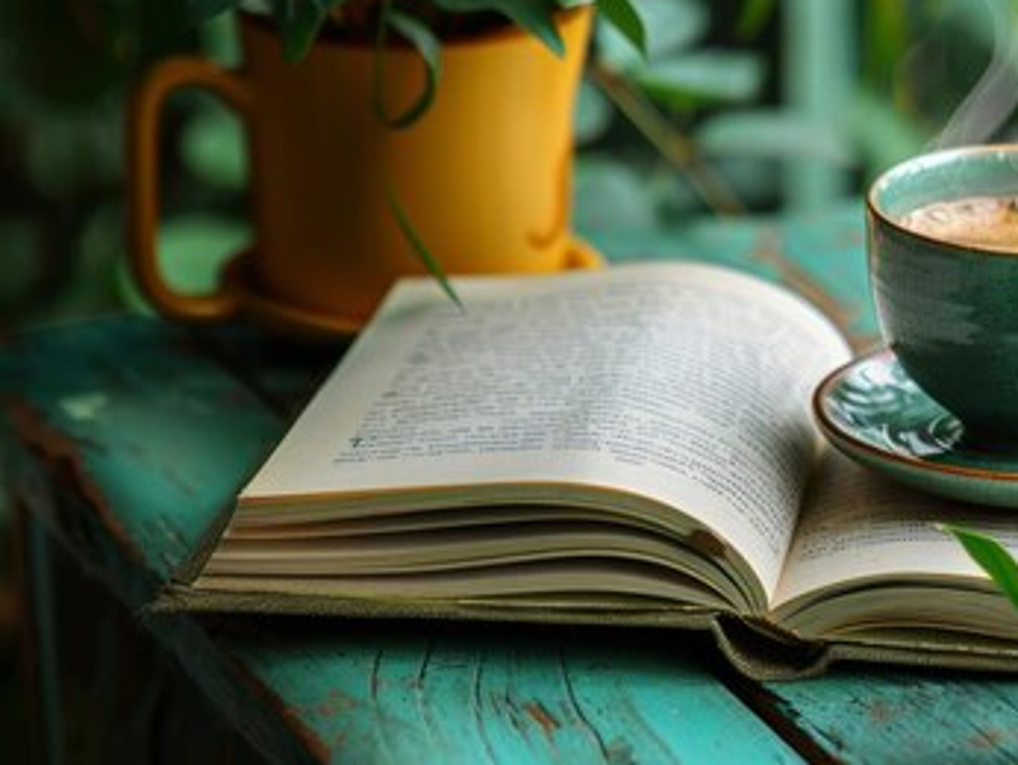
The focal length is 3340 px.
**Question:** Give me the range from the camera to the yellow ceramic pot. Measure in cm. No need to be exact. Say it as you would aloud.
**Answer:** one hundred two centimetres

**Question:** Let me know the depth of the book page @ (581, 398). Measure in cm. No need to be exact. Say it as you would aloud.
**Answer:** ninety centimetres

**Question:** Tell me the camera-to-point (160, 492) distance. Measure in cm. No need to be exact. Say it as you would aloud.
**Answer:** ninety-six centimetres

